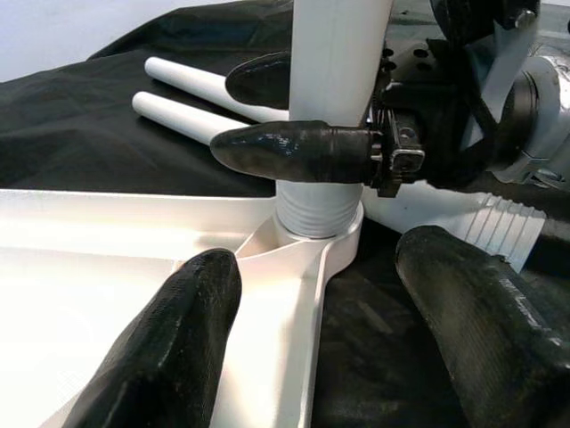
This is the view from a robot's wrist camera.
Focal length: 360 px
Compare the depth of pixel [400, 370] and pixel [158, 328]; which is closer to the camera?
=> pixel [158, 328]
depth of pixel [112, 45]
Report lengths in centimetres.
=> 45.4
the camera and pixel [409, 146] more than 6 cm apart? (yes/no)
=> Yes
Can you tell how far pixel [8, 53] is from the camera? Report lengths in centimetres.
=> 39.8
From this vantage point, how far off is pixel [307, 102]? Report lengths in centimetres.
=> 14.3
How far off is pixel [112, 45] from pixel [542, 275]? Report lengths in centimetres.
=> 50.7
